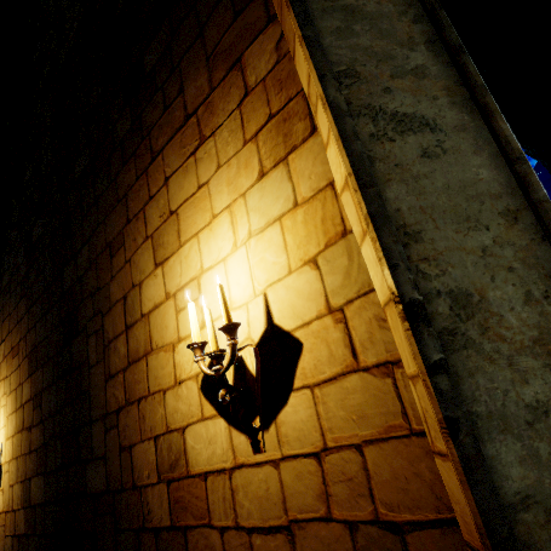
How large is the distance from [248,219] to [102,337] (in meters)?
2.39

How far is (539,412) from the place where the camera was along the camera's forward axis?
4.05 feet

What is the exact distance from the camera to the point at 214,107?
3103 mm

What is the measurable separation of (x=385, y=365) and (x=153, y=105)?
3360 millimetres

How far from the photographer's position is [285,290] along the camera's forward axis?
224 cm

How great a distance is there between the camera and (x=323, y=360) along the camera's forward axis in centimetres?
196

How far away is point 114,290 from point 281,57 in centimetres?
264

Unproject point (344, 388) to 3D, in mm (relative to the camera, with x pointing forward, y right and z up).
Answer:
(1841, 342, -557)

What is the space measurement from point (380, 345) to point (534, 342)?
63cm

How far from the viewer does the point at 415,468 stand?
4.99 feet

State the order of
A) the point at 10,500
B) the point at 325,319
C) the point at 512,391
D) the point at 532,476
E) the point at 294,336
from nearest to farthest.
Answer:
1. the point at 532,476
2. the point at 512,391
3. the point at 325,319
4. the point at 294,336
5. the point at 10,500

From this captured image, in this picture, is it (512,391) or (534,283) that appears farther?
(534,283)

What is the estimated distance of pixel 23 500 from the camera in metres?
5.22

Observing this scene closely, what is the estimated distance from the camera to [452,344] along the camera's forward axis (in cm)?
136

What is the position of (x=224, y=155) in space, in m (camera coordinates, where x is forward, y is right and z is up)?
(2.91, -0.35, 0.84)

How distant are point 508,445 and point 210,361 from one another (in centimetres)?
191

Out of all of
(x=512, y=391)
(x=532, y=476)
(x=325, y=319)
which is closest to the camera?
(x=532, y=476)

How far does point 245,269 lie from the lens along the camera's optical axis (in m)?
2.54

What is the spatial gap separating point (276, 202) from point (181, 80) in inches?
73.1

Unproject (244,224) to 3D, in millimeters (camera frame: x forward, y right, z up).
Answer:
(2619, -195, 324)

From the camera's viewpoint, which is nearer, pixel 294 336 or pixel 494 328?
pixel 494 328

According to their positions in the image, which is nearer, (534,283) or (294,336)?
(534,283)

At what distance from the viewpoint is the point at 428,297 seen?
4.73 ft
